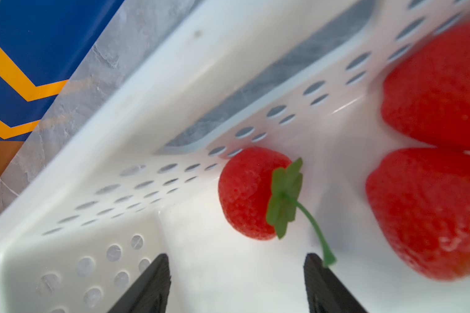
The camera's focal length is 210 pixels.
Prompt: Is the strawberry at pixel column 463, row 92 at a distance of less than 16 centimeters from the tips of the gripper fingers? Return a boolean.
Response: True

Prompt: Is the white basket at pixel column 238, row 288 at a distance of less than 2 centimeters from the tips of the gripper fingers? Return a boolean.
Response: False

